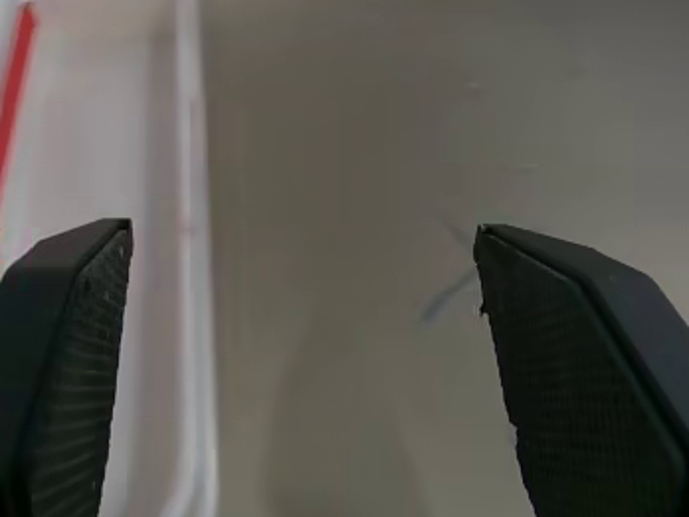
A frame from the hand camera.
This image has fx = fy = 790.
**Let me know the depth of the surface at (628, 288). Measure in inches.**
about 3.1 inches

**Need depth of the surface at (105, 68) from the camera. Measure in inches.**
about 7.1 inches

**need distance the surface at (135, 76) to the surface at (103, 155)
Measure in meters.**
about 0.027 meters

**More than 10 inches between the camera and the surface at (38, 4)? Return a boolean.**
false

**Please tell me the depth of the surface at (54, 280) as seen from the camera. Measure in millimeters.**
about 74 millimeters

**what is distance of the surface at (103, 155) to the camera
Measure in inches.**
about 6.4 inches

